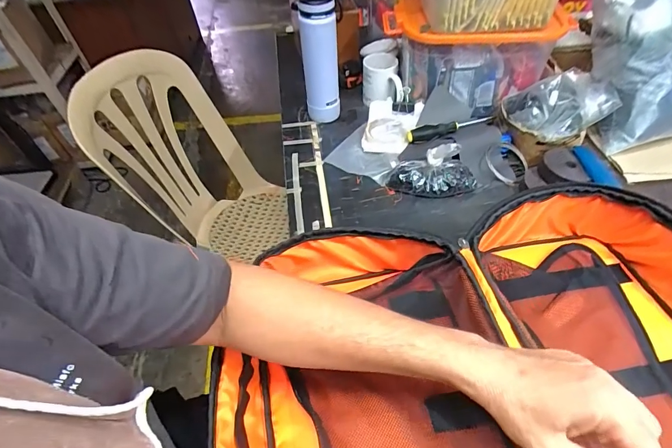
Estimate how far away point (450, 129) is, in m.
0.79
